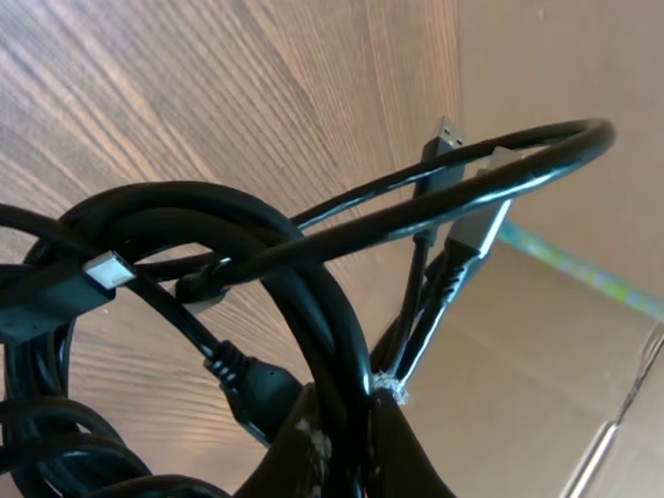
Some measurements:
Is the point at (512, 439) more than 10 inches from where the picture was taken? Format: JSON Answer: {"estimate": true}
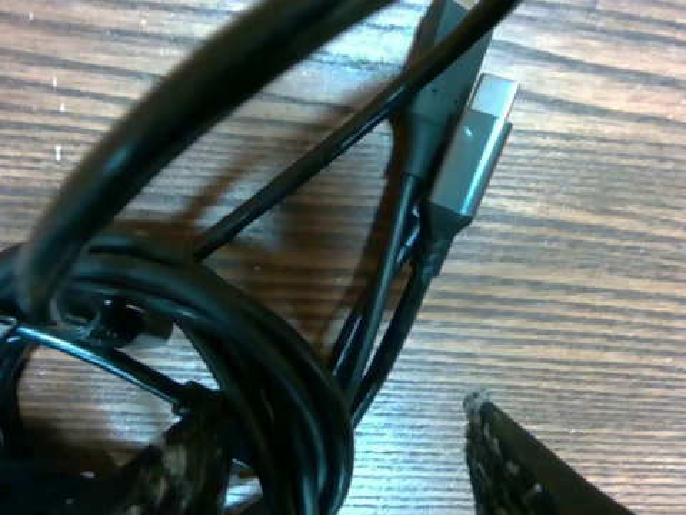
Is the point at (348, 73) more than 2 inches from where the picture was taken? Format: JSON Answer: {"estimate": true}
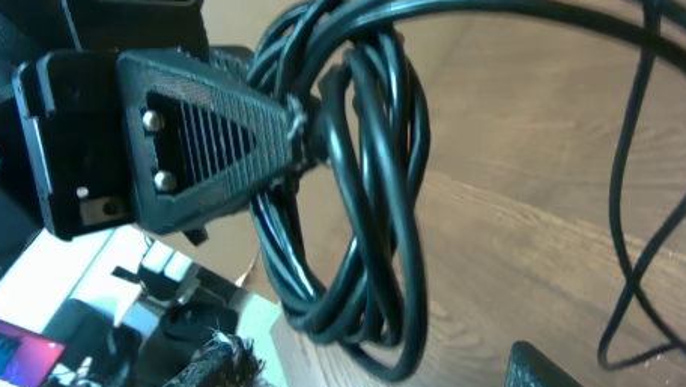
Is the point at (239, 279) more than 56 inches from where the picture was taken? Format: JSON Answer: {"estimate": false}
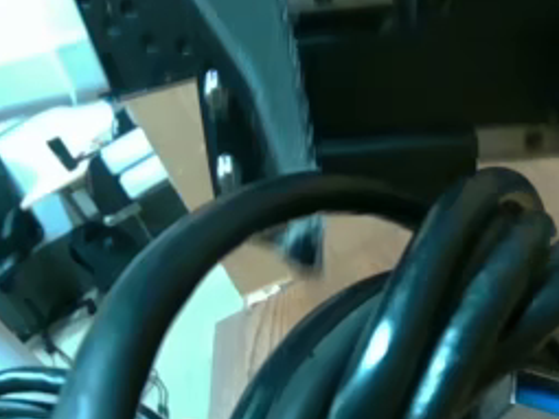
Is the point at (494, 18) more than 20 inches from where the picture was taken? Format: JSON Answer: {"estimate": false}
